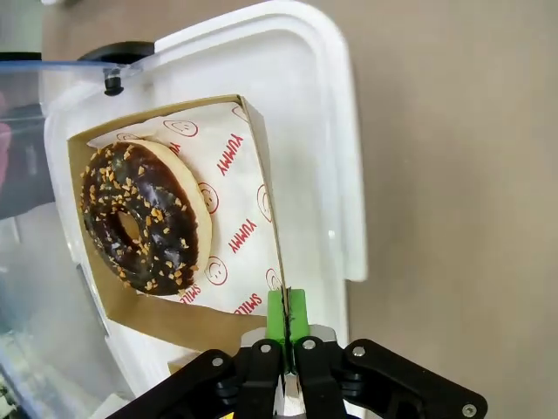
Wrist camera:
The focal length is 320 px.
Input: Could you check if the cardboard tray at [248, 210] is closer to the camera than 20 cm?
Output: yes
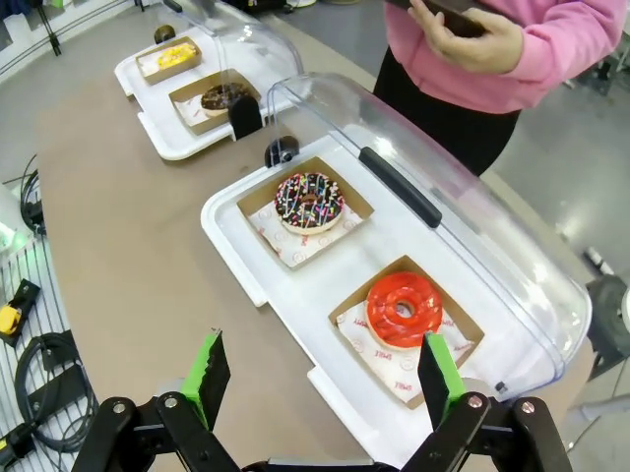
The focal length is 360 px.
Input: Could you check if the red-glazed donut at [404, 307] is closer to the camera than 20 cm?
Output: no
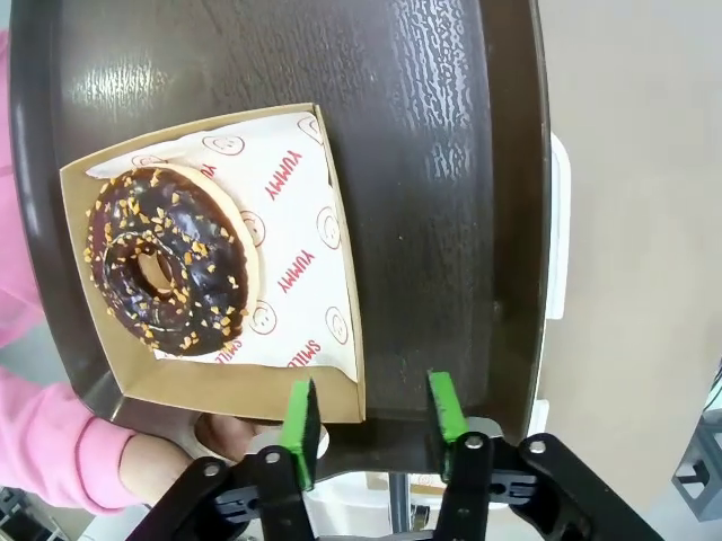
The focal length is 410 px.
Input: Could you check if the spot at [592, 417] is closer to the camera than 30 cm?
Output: no
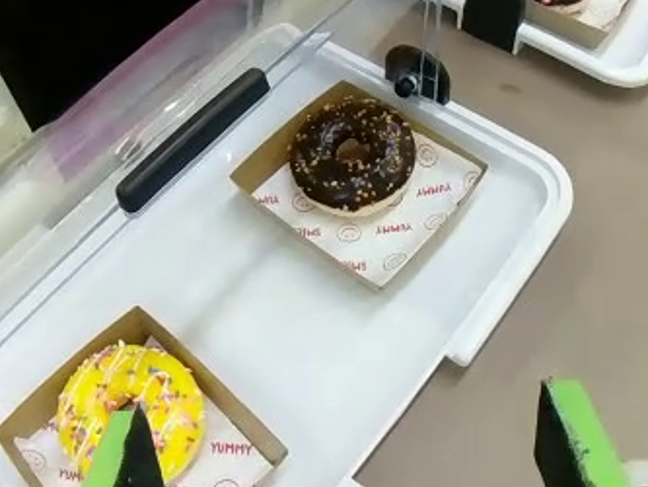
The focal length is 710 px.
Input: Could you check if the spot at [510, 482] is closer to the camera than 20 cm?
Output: no
